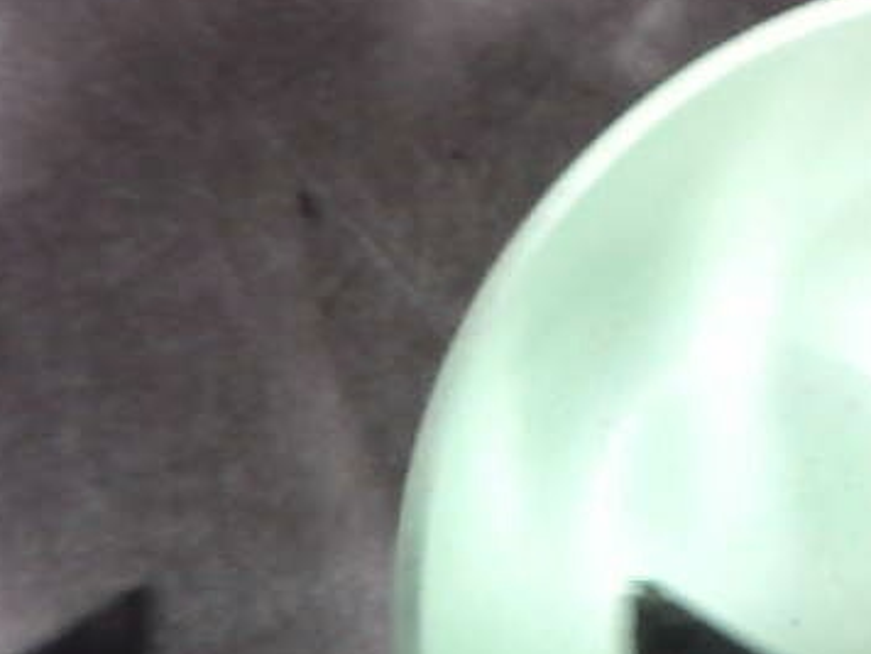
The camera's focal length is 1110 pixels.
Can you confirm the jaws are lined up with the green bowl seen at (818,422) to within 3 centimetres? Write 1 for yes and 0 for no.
0
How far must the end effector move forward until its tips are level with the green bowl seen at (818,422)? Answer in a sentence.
Projected onto the approach axis, the distance from the fingertips to the green bowl seen at (818,422) comes to 7.0 centimetres.
